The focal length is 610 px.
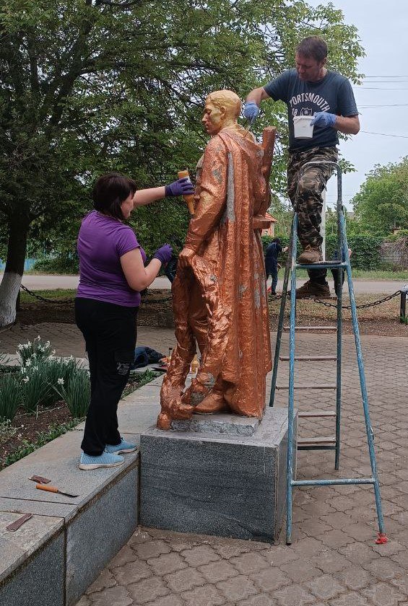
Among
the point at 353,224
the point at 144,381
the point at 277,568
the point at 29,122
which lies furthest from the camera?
the point at 353,224

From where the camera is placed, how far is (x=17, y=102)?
9789mm

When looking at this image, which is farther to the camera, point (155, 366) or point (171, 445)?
point (155, 366)

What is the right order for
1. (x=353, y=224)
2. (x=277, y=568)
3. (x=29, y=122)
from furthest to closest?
(x=353, y=224)
(x=29, y=122)
(x=277, y=568)

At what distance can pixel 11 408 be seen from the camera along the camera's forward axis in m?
4.46

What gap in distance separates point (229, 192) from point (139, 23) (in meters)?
8.19

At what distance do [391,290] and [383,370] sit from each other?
43.0ft

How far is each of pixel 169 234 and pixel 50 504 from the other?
353 inches

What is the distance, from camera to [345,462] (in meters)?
4.66

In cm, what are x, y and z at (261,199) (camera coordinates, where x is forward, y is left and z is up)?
(375, -35, 64)

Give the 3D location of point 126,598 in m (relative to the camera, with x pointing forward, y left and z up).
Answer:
(2.80, 0.36, -1.36)

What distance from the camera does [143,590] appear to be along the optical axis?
2.87 meters

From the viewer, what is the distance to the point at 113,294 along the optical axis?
3.13 meters

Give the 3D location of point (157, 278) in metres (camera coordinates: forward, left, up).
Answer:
(29.91, 2.27, 1.19)

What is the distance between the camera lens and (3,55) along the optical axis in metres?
10.2

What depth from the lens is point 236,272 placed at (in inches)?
139

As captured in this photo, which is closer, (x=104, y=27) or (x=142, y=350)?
(x=142, y=350)

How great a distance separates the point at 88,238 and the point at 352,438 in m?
3.22

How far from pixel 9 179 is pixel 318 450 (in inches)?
245

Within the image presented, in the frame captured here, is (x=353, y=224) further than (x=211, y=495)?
Yes

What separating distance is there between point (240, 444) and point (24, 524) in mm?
1236

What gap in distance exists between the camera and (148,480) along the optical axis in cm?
347

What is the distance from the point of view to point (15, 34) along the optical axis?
388 inches
